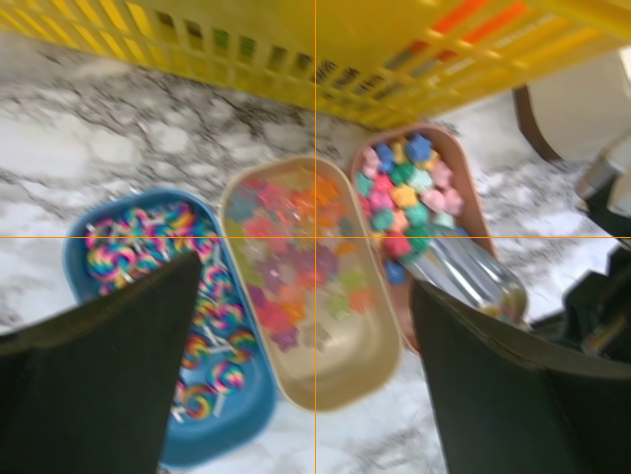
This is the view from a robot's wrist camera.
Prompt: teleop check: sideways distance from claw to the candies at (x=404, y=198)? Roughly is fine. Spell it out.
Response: Right: eighty millimetres.

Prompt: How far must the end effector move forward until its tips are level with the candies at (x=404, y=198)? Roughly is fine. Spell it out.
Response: One hundred fifty-seven millimetres.

